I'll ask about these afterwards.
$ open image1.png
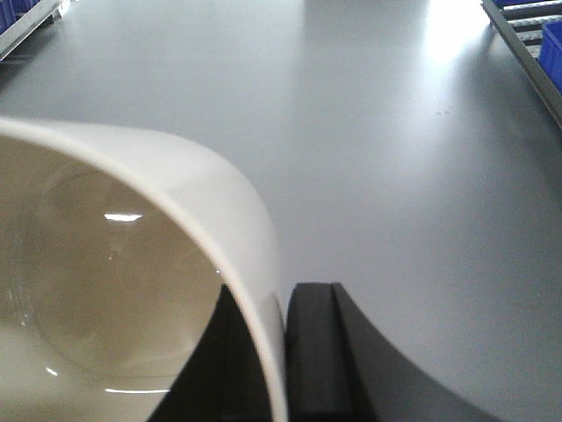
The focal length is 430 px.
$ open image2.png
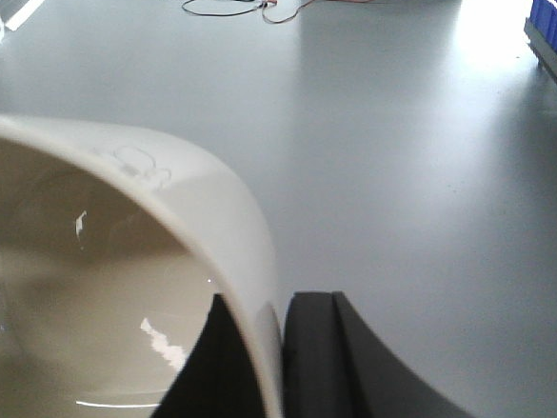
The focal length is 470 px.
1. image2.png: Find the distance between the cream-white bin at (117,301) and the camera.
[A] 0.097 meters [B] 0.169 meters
B
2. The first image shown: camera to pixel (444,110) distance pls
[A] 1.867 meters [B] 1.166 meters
A
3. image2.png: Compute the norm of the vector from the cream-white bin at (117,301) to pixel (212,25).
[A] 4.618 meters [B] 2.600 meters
B
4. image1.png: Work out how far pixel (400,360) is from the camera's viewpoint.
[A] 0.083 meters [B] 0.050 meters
A
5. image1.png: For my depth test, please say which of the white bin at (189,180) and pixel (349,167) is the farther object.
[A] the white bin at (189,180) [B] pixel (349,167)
B
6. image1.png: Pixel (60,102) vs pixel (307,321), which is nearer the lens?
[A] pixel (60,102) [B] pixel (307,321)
B
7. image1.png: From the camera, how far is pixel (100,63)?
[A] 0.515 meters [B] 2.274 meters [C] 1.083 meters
B
